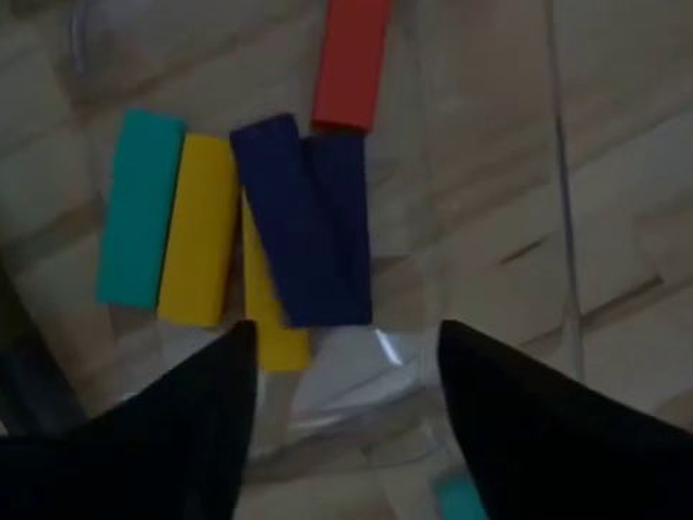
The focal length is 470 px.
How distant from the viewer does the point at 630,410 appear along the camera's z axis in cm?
6.8

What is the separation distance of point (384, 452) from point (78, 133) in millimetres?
193

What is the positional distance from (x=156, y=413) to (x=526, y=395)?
0.054m

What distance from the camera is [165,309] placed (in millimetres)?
181

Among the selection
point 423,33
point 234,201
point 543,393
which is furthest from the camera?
point 423,33

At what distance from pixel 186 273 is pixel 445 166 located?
11.7 cm

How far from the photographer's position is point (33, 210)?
0.191 metres

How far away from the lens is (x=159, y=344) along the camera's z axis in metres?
0.199

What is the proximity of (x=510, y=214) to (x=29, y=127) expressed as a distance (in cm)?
21.0

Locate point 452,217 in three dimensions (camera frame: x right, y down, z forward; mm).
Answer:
(46, -18, 207)

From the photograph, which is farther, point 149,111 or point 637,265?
point 637,265

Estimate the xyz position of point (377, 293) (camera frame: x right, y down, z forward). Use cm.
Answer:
(1.3, 1.5, 20.6)

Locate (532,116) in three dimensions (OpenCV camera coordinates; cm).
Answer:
(8.0, -6.2, 20.7)

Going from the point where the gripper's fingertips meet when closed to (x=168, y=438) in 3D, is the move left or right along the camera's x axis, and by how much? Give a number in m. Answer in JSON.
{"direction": "left", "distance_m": 0.024}

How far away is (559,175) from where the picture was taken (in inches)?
8.26

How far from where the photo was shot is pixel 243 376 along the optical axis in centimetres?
8.4

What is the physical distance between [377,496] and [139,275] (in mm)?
143

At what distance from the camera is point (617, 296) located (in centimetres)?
21.5

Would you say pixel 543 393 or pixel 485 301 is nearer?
pixel 543 393

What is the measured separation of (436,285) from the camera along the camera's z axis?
0.208 metres

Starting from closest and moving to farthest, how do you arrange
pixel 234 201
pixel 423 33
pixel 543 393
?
pixel 543 393
pixel 234 201
pixel 423 33

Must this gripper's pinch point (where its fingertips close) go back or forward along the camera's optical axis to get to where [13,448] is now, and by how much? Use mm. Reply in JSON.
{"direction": "back", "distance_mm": 76}

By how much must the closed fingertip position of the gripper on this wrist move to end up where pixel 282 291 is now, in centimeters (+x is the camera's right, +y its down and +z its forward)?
(-2.7, -0.8, 6.9)

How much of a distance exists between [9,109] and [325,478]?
0.695ft

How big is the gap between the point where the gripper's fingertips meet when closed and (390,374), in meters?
0.105

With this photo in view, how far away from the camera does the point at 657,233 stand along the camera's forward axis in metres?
0.215

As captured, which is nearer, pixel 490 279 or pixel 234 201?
pixel 234 201
